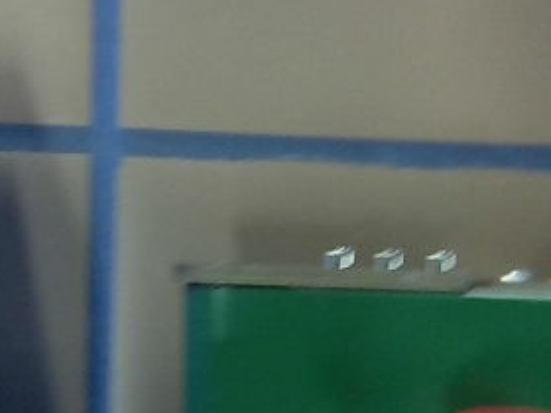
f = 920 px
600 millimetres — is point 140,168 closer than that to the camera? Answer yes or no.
Yes
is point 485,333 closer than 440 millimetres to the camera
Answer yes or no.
Yes
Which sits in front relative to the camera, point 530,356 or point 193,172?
Point 530,356
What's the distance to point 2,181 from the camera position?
325 millimetres
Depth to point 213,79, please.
329 millimetres
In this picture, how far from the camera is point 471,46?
335 millimetres
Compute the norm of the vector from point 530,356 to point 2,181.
188 millimetres
